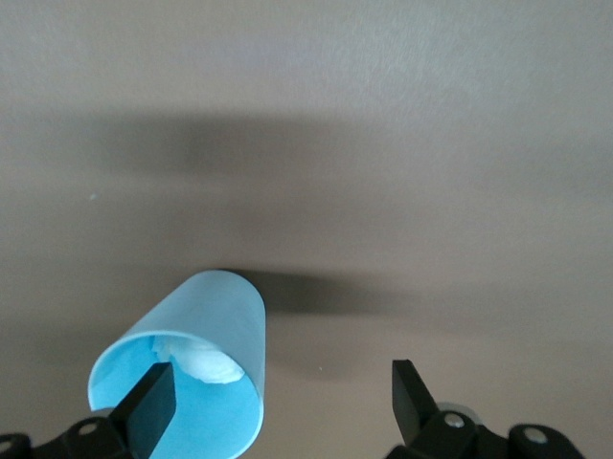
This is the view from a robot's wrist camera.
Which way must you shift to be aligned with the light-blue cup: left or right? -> Left.
